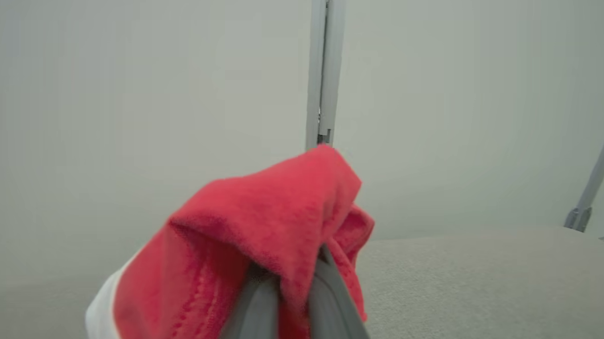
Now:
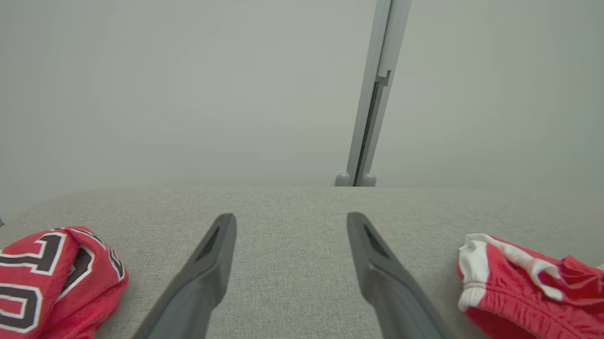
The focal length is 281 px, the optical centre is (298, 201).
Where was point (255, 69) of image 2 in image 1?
[199, 137]
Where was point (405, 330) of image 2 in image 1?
on the gripper
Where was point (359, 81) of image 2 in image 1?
[302, 140]
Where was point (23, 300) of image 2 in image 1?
out of view
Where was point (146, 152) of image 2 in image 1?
[90, 225]
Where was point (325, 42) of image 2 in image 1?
[265, 108]
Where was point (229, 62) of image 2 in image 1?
[172, 132]
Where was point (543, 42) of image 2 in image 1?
[464, 93]
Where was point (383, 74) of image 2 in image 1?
[324, 132]
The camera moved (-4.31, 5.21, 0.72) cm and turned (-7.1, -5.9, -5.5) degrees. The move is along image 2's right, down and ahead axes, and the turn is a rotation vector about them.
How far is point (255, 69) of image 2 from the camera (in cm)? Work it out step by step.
Same point in image 1: (199, 137)
Lens distortion: small
Corrected for the turn = (199, 137) rotated by (7.1, 5.9, 5.5) degrees = (236, 94)
Shift in y = 94 - 69 = 25 px
Pixels from centre = 94 - 201 = -107 px
Depth = (focal length × move down - pixels from centre × move ahead) / shift = (281 × 5.21 - (-107) × 0.72) / 25 = (1464.01 - (-77.04)) / 25 = 1541.05 / 25 = 61.6 cm
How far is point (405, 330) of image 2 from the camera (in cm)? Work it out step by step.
Same point in image 1: it moves with the camera, so can't triangulate
Estimated depth ≈ 6.3 cm
